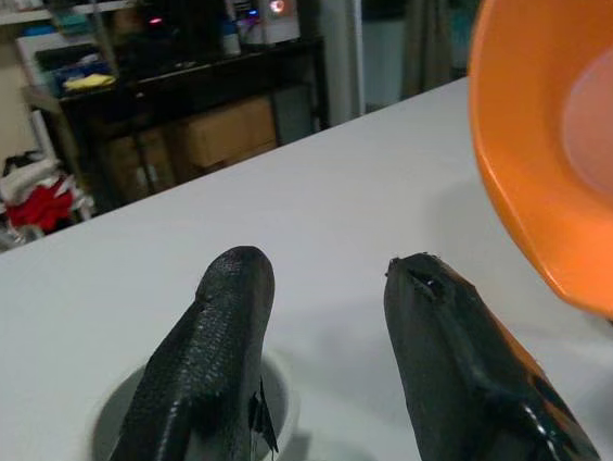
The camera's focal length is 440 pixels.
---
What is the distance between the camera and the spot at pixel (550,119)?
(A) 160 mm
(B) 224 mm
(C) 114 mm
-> B
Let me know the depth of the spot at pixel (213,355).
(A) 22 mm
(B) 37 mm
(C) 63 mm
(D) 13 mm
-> C
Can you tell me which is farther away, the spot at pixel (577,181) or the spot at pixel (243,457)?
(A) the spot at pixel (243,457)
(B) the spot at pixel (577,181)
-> B
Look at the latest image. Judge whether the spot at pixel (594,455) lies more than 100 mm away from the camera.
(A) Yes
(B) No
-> B
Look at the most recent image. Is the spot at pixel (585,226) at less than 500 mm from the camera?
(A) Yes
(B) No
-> A
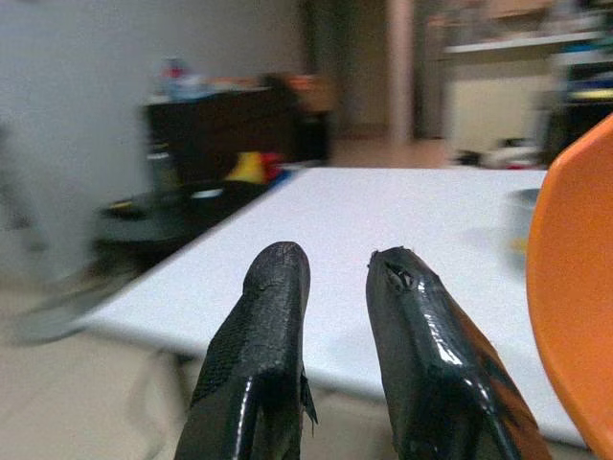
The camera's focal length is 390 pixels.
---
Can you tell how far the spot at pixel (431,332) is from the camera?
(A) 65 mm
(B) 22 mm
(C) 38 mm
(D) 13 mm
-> A
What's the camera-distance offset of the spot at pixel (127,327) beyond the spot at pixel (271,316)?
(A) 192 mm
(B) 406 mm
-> B
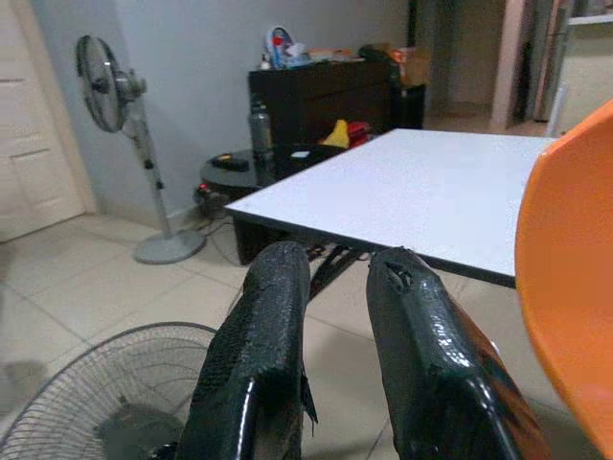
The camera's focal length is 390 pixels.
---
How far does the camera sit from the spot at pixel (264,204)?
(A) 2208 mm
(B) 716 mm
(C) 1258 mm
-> B
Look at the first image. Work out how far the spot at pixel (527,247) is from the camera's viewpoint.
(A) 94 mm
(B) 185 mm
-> B
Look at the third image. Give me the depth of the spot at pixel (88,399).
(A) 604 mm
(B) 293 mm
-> A
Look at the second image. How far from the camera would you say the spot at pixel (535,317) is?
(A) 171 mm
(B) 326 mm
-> A
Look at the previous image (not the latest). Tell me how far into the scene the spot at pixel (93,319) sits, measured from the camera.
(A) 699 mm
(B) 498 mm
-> B
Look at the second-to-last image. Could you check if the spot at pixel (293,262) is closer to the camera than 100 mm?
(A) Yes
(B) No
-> A
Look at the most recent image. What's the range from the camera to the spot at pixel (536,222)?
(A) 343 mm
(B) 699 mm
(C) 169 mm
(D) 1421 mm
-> C
